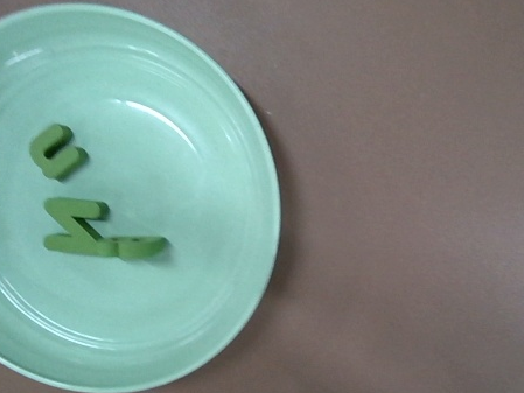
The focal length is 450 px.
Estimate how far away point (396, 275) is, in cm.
26.0
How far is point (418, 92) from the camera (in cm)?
24.4
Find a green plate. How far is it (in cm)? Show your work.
Location: (180, 166)
Edge pixels: (112, 8), (112, 392)
Apparent size = 392 − 8 = 384 px
Actual size ≈ 19.7 cm
Depth = focal length × actual size / apparent size = 450 × 19.7 / 384 = 23.1 cm
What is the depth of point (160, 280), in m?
0.257
